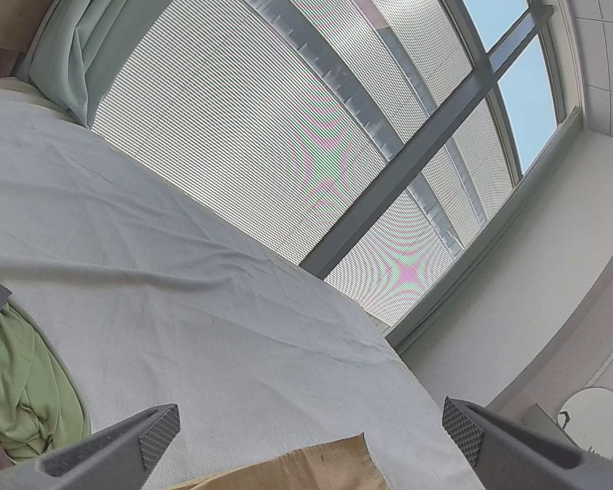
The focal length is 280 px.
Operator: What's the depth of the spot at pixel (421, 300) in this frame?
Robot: Approximately 80.7 inches
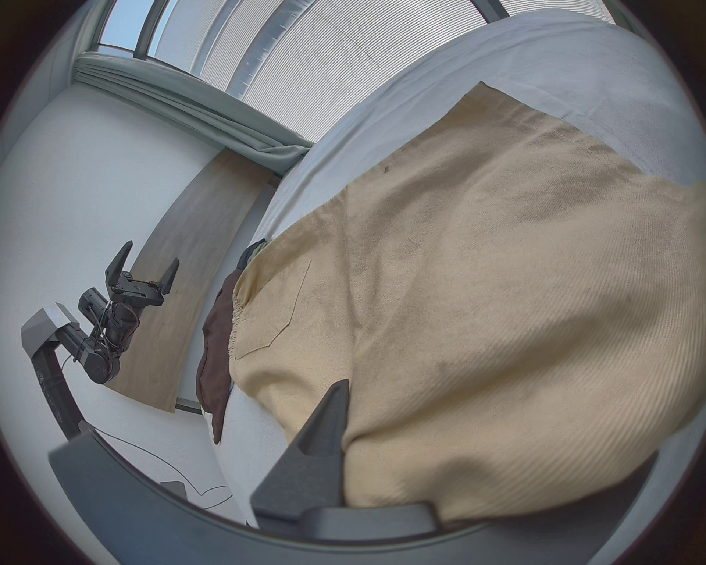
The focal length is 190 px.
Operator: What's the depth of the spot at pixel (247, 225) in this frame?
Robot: Approximately 38.7 inches
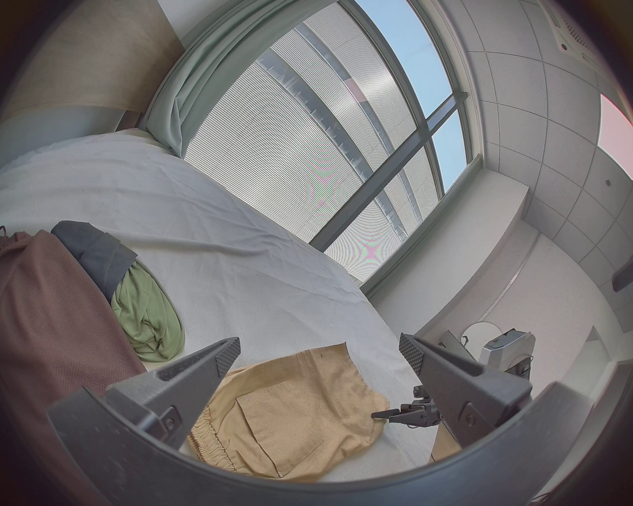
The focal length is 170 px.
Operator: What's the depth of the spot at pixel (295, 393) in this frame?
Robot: Approximately 10.0 inches
